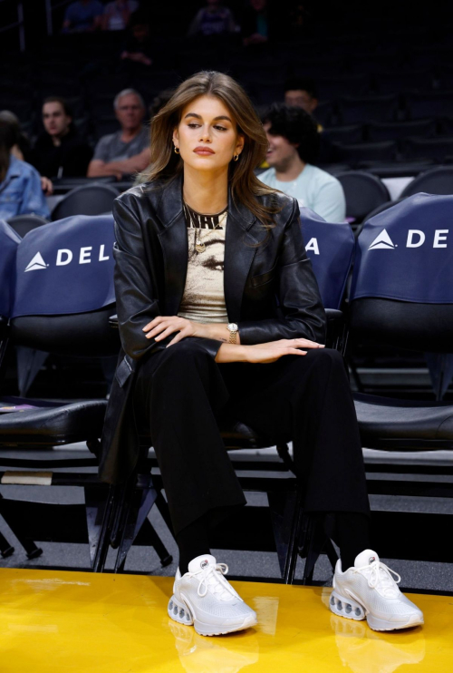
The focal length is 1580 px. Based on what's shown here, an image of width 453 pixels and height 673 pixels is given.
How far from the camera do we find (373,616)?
2943mm

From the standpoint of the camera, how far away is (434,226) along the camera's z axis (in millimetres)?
4445

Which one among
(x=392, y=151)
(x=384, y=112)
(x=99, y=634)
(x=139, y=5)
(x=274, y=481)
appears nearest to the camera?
(x=99, y=634)

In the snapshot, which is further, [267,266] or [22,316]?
[22,316]

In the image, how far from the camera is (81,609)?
322 cm

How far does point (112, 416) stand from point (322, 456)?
0.56m

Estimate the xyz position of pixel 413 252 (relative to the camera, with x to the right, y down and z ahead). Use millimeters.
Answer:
(525, -235, 4441)

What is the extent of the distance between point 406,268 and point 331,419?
1367mm

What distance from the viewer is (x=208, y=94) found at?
370cm

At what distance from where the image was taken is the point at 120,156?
33.6ft

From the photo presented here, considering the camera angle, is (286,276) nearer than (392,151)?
Yes

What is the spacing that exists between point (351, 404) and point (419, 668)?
0.71m

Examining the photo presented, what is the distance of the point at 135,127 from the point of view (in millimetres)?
10219

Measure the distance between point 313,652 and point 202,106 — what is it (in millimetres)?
1443

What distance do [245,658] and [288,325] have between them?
3.59 ft

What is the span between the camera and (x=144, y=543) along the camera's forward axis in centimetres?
420

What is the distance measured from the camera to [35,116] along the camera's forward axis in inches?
565

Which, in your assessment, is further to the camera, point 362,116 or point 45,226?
point 362,116

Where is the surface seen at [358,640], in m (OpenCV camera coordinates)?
(0.24, 0.55, 2.87)

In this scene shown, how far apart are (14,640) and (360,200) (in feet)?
15.5

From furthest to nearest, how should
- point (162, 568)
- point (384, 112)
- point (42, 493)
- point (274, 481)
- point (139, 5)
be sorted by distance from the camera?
point (139, 5)
point (384, 112)
point (42, 493)
point (162, 568)
point (274, 481)

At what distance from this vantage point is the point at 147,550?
4.77 metres

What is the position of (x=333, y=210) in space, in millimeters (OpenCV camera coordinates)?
(445, -520, 6555)
